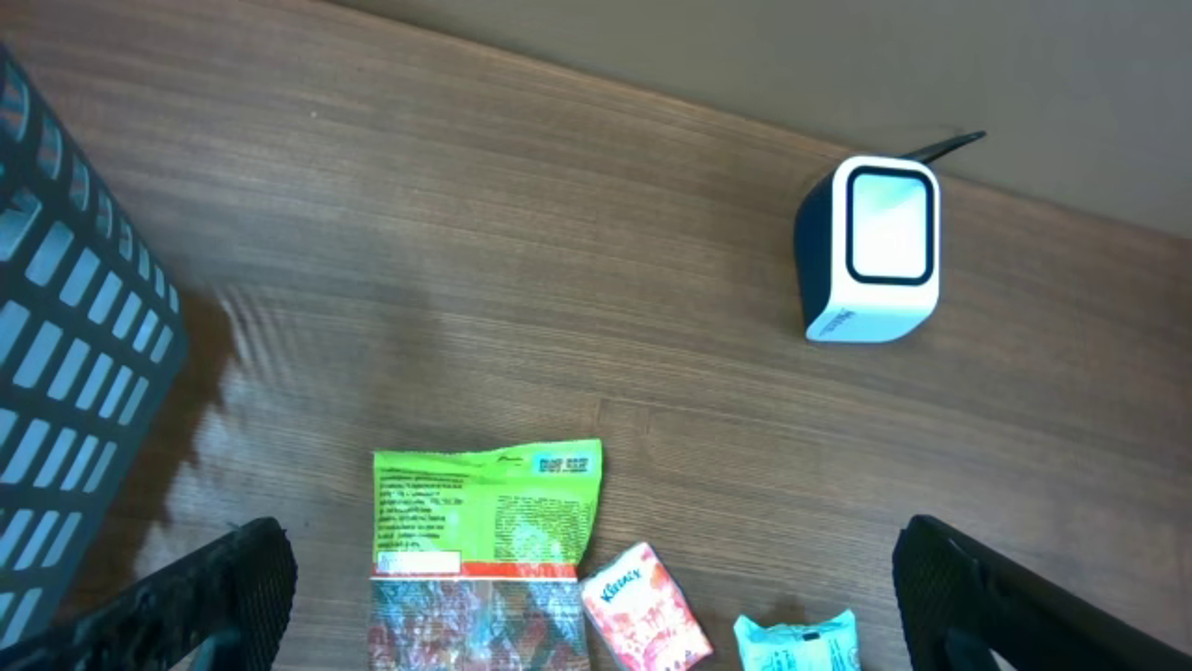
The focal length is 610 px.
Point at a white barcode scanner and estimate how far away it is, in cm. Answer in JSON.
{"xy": [866, 220], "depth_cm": 42.8}
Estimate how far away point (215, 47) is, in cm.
46.7
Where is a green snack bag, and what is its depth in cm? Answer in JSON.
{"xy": [487, 513], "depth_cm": 36.3}
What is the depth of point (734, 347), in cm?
46.2
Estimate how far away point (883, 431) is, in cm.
46.2
